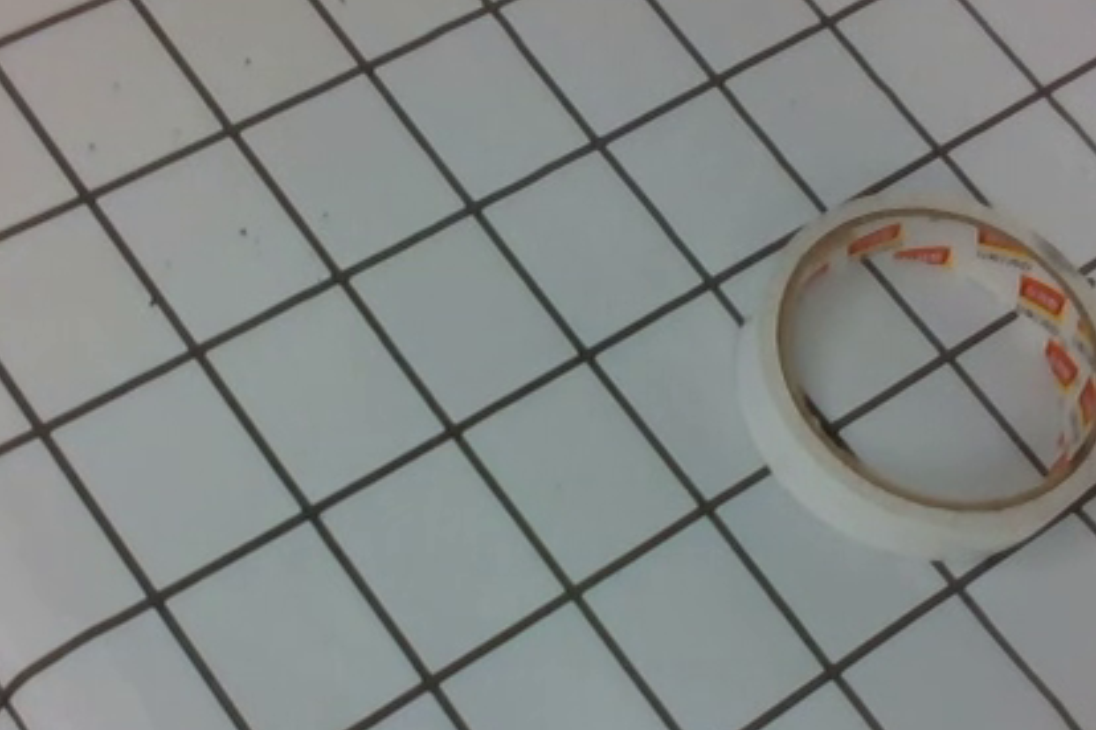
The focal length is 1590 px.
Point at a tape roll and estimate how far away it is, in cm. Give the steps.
Position in the image: (962, 239)
Edges: (792, 242), (1062, 511)
Span in the image = sqrt((1062 - 792)^2 + (511 - 242)^2) = 381 px
True span: about 8.9 cm
Distance from the camera = focal length * true span / span in the image = 1590 * 8.9 / 381 = 37.1 cm
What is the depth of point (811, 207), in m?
0.409
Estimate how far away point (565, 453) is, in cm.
37.3
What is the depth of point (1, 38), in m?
0.392
